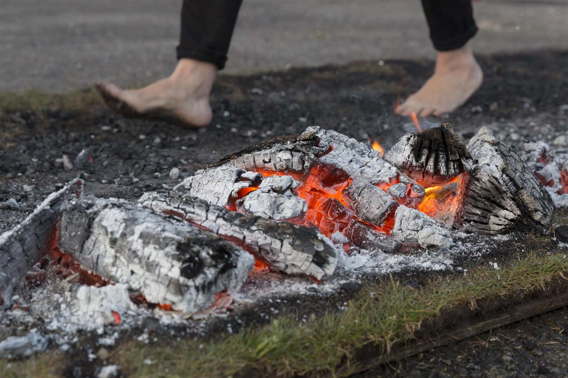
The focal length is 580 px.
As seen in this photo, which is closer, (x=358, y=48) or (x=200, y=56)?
(x=200, y=56)

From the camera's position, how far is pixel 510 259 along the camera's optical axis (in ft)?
7.26

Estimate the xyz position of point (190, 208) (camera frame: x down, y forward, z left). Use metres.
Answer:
(0.07, 2.06, 0.33)

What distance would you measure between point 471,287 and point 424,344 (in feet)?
0.90

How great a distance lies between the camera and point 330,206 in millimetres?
2348

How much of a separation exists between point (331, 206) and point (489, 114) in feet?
8.48

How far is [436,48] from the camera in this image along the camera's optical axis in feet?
14.0

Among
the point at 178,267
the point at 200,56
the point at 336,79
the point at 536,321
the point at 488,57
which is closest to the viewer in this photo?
the point at 178,267

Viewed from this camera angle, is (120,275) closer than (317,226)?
Yes

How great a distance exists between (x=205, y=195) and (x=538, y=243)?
1341 millimetres

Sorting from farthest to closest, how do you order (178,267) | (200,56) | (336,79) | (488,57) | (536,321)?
(488,57) → (336,79) → (200,56) → (536,321) → (178,267)

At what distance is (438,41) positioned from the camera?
421 centimetres

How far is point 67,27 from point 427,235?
6162 mm

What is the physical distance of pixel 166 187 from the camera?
2.86 metres

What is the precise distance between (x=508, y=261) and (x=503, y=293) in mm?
192

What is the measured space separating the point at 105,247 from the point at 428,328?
1081 millimetres

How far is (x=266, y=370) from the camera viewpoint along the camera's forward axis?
64.7 inches

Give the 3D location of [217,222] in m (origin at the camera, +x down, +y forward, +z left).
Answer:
(0.12, 2.01, 0.23)

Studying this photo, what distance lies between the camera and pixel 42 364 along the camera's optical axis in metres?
1.59

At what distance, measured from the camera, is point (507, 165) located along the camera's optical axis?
7.91 feet

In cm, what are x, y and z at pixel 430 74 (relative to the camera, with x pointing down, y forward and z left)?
(-105, 537, -134)

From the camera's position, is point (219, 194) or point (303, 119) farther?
point (303, 119)

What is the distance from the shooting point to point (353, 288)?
1.96 metres
